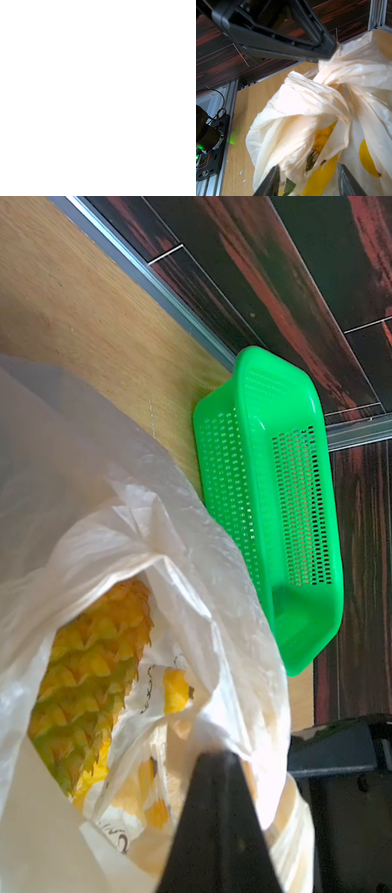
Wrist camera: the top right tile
Measured only along the gripper's pointing direction, how far away from the fingertips is the knot @ (329, 81)? Use millimeters. No need to be exact.
Answer:
23
up or down in the picture so the gripper points at the knot @ (329, 81)
Answer:
up
What side-to-side motion aligns the claw with the knot @ (329, 81)? Use millimeters. No need to be exact.
Answer:
16 right
